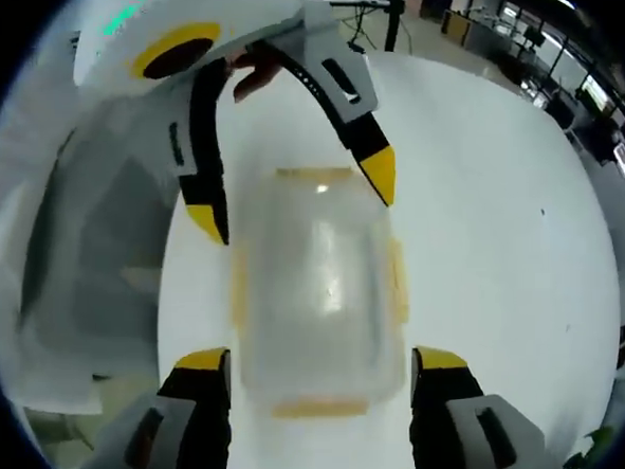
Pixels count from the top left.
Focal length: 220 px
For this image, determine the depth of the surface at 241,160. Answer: About 28.0 cm
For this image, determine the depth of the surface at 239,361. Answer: About 18.8 cm
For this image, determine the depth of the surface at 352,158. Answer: About 27.2 cm
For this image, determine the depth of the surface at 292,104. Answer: About 32.5 cm
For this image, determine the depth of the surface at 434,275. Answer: About 21.1 cm
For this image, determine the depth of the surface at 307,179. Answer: About 26.2 cm
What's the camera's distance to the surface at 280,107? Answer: About 32.2 cm
